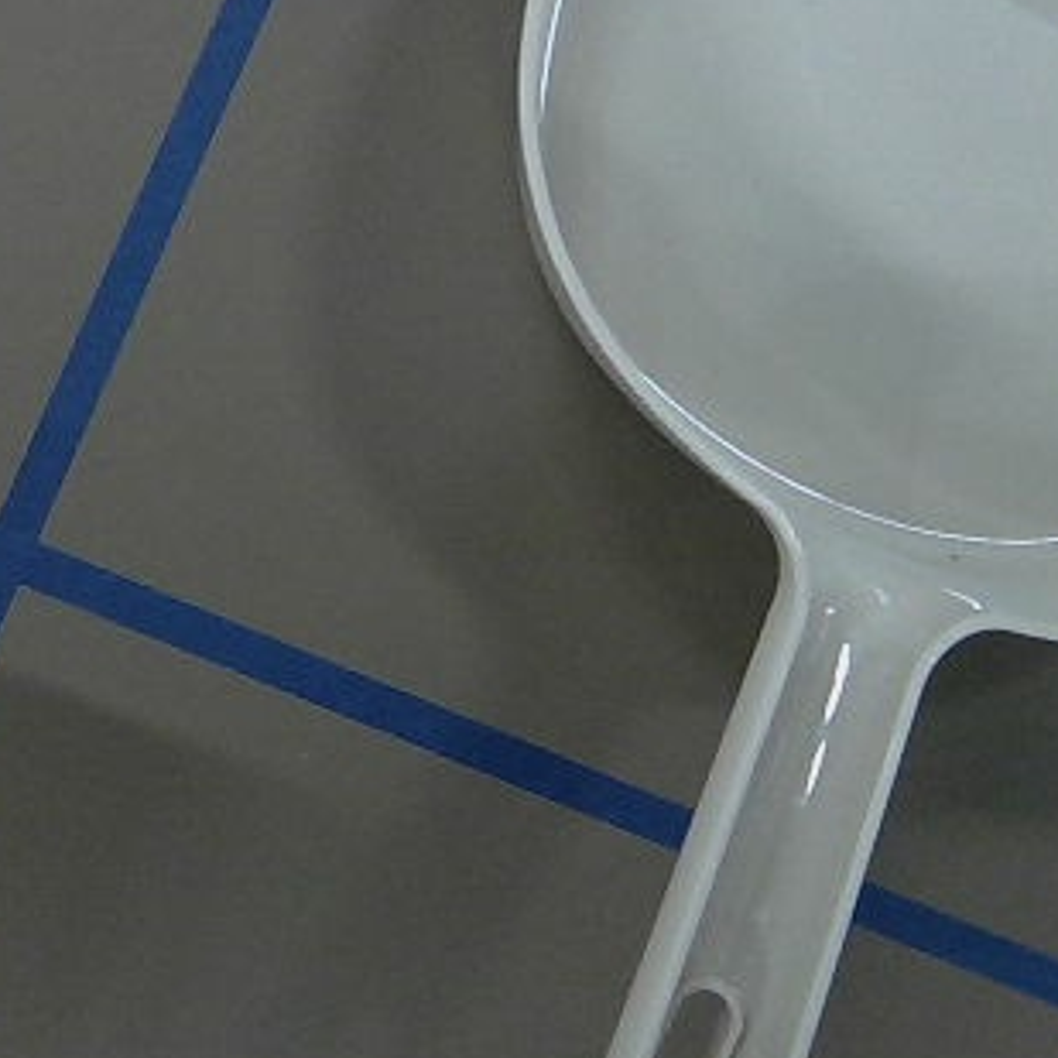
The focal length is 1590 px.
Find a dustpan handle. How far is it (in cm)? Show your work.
Position in the image: (727, 1001)
Edge pixels: (679, 861), (847, 920)
Apparent size = sqrt((847 - 679)**2 + (920 - 861)**2) = 178 px
True size ~ 3.3 cm
Depth = focal length * true size / apparent size = 1590 * 3.3 / 178 = 29.5 cm
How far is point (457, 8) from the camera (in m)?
0.363
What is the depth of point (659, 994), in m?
0.296
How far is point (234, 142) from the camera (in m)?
0.358
